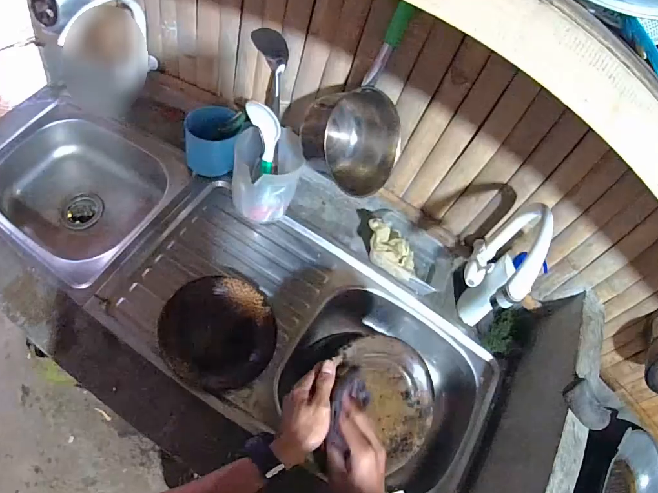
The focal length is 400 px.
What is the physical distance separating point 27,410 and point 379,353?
141.5 cm

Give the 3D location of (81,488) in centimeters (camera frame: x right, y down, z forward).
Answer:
(-86.1, 88.8, 104.0)

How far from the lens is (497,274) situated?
69.2cm

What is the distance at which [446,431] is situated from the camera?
710mm

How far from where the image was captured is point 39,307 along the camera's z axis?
543 millimetres

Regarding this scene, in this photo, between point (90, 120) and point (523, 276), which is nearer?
point (523, 276)

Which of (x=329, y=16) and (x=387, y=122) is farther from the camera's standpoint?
(x=387, y=122)

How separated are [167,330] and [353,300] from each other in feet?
1.324

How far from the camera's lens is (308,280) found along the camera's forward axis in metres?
0.739

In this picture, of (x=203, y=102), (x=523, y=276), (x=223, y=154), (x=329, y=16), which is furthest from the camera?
(x=203, y=102)

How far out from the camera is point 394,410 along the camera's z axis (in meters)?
0.509

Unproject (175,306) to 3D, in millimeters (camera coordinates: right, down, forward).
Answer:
(-245, 95, 599)

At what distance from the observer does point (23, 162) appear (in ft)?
2.461

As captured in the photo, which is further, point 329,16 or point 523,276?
point 329,16

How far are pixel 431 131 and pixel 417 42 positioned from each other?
0.517 ft

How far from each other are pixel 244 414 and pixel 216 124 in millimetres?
542

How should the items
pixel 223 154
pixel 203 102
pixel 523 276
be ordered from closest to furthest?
1. pixel 523 276
2. pixel 223 154
3. pixel 203 102

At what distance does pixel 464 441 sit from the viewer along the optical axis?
670 mm

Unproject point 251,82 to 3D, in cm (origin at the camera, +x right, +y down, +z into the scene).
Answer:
(-13.9, -33.3, 74.2)

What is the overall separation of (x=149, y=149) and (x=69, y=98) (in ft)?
1.145

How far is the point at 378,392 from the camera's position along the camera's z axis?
0.509 m

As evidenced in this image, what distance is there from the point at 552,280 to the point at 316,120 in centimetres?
53.5

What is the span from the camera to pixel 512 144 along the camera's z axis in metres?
0.592
